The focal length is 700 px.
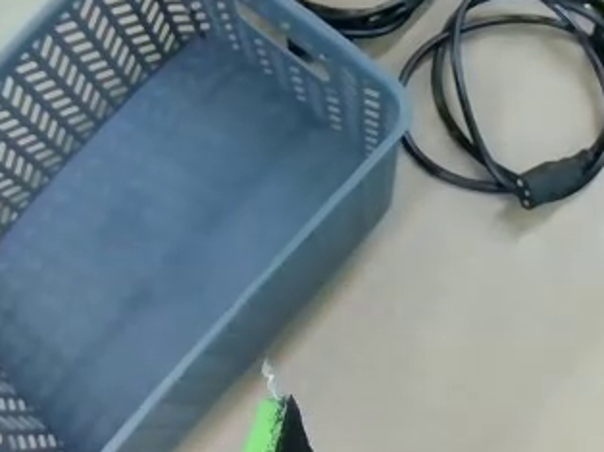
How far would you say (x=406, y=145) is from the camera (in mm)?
469

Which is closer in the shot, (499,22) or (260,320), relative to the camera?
(260,320)

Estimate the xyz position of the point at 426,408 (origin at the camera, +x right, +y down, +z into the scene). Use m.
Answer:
(0.076, 0.115, 0.422)

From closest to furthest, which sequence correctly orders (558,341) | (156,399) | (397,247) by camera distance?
(156,399), (558,341), (397,247)

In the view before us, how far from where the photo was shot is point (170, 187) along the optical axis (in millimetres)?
486

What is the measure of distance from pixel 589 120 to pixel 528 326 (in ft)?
0.506

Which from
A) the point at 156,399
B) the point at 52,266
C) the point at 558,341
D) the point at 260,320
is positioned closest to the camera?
the point at 156,399

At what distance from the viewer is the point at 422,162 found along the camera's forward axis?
464mm

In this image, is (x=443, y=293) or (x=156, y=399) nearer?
(x=156, y=399)

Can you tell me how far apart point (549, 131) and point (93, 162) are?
0.329m

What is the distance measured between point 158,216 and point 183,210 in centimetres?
1.9

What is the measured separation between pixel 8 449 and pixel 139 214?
0.607 feet

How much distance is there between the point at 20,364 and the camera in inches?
18.47

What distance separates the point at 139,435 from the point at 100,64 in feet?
0.838

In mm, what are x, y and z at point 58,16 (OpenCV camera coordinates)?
(-154, -129, 407)

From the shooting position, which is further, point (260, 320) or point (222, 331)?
point (260, 320)

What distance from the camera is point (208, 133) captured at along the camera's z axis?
0.492 meters

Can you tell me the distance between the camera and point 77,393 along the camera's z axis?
0.457 metres

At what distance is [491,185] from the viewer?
0.451m

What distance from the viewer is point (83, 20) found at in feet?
1.397

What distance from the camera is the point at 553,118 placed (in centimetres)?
46.2

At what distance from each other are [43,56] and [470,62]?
29.4 cm

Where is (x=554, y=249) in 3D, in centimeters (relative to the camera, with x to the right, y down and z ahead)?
(16.5, 1.5, 43.7)
